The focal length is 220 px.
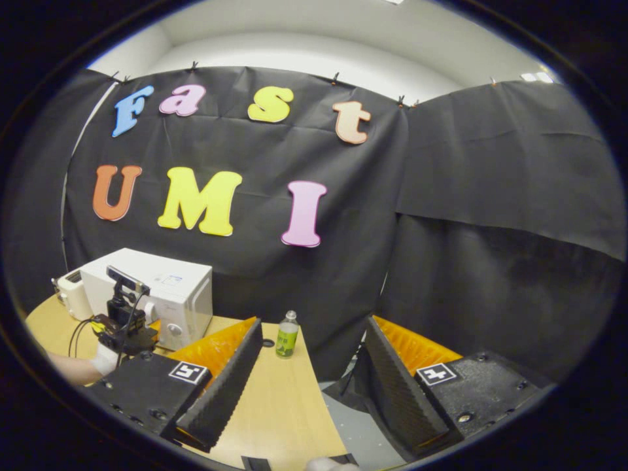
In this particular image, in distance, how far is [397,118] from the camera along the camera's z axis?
2.924 ft

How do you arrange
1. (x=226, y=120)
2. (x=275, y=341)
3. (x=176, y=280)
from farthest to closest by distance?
(x=226, y=120)
(x=275, y=341)
(x=176, y=280)

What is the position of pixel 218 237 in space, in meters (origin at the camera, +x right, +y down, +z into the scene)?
(-0.406, 0.009, 0.829)

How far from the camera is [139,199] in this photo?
69.0 cm

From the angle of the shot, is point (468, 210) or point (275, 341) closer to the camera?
point (468, 210)

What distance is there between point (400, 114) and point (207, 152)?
3.307 feet

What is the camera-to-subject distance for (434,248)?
2.395 feet

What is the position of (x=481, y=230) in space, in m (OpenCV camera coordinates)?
(0.570, -0.024, 0.543)

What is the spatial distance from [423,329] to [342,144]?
968mm

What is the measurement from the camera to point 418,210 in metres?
0.819

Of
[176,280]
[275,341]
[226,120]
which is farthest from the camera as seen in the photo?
[226,120]

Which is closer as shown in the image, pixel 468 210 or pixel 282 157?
pixel 468 210

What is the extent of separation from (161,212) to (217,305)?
0.543 meters

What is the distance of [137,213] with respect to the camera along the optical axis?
0.692 meters

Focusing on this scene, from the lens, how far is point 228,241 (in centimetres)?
83.9

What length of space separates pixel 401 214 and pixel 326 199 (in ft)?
1.219

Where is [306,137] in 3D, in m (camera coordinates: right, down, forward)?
(-0.032, -0.491, 0.834)

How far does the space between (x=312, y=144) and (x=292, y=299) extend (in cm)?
79.6

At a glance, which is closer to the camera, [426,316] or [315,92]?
[426,316]

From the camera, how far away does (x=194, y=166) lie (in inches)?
29.94

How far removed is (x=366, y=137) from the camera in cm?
88.5

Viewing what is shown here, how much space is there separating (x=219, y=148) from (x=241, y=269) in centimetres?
61.2

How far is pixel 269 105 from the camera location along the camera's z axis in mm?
782
